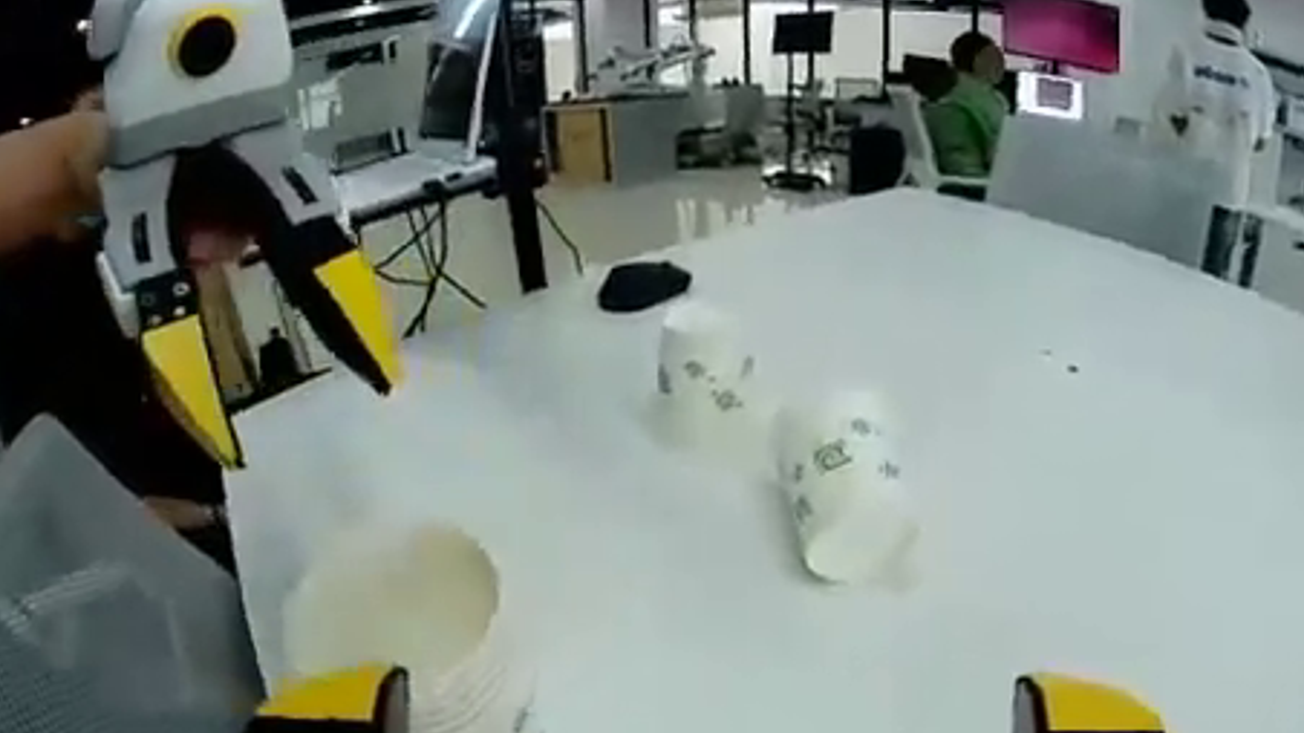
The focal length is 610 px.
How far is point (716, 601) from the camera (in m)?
0.28
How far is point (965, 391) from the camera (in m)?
0.45
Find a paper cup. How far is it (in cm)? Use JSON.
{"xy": [708, 402], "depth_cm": 36.5}
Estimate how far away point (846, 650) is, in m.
0.25
